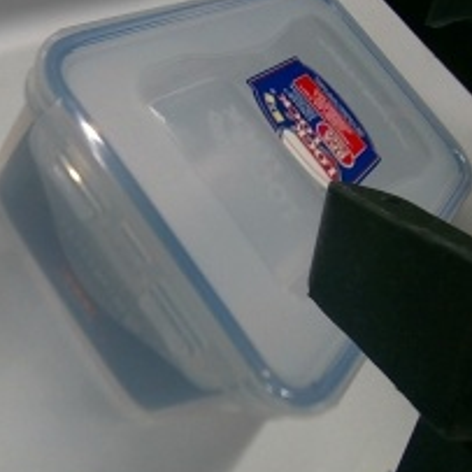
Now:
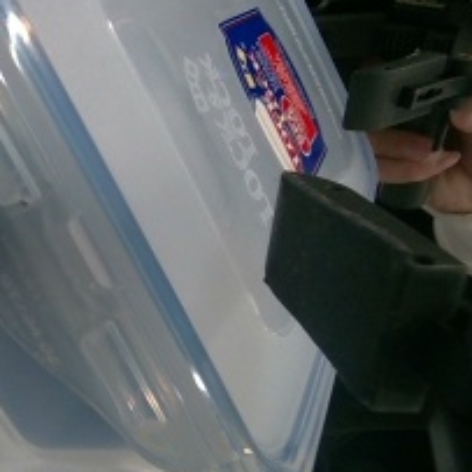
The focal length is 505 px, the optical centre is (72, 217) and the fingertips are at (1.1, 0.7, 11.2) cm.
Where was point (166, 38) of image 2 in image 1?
[192, 101]
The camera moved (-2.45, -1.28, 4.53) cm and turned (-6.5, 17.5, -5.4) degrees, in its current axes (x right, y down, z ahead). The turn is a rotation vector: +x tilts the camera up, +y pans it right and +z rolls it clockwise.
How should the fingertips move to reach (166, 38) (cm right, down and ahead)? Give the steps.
Match in image 1: (192, 101)
Lens distortion: small
With the camera's turn undone = (192, 101) rotated by (6.5, -17.5, 5.4) degrees = (50, 47)
Shift in x = 50 - 166 = -116 px
Pixels from centre = 50 - 72 = -22 px
Depth = (focal length * move right - pixels from centre * move ahead) / shift = (505 * (-2.45) - (-22) * 4.53) / (-116) = (-1237.25 - (-99.66)) / (-116) = -1137.59 / (-116) = 9.8 cm
Right of the camera = (x - centre x) * depth / focal length = (166 - 72) * 9.8 / 505 = 1.8 cm
Down from the camera = (y - centre y) * depth / focal length = (38 - 217) * 9.8 / 505 = -3.5 cm
From the fingertips = (right, down, depth) - fingertips = (1.8, -3.5, 9.8) - (1.1, 0.7, 11.2) = (0.7, -4.2, -1.4) cm
If I closed now, would that point be between the fingertips? no
